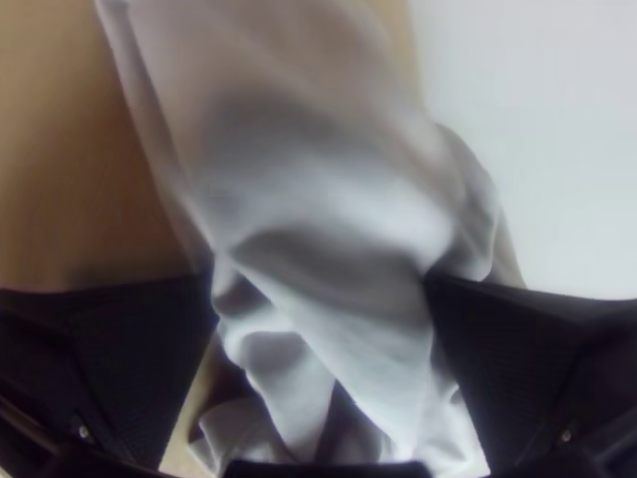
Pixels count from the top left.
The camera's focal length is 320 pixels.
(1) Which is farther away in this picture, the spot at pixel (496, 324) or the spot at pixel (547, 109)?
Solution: The spot at pixel (547, 109).
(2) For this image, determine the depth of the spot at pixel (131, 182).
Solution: About 8.5cm.
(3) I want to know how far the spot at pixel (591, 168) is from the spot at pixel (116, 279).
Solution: About 54.8cm.
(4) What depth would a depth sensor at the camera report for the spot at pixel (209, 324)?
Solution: About 9.9cm.
